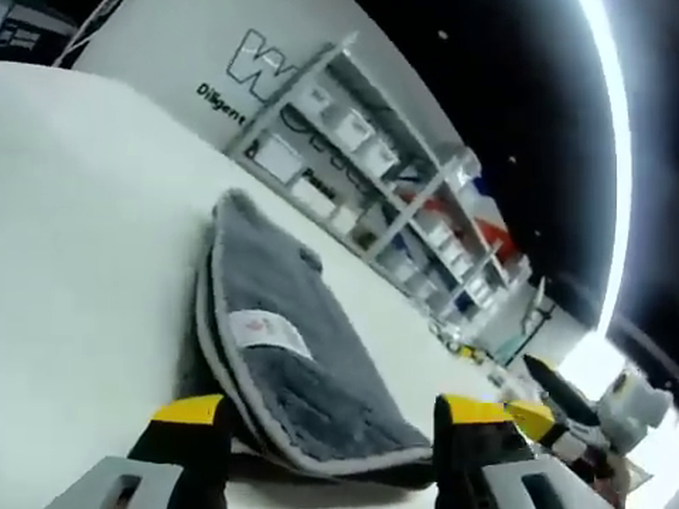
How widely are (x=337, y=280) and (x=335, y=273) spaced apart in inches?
1.91

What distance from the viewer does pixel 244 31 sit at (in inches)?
77.36

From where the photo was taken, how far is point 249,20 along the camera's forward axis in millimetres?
1924

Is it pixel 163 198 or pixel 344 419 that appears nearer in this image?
pixel 344 419

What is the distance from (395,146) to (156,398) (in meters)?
3.278

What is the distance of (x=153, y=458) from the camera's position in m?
0.057

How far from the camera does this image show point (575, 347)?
415.9 centimetres

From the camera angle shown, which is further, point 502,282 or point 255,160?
point 502,282

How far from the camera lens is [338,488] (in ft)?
0.427

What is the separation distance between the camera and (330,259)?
2.499 ft

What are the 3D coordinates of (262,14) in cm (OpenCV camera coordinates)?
(-64.1, -211.0, 193.6)

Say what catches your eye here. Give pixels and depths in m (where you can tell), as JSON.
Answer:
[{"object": "folded towel", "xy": [294, 366], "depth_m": 0.140}, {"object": "bench", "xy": [26, 282]}]

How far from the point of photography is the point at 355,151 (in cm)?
236.0

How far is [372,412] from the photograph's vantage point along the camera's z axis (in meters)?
0.151

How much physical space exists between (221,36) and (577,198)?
403.7 centimetres

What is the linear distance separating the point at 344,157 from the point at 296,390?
2.995 meters

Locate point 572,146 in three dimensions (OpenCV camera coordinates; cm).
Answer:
(232.0, -109.4, 216.6)

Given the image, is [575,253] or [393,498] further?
[575,253]
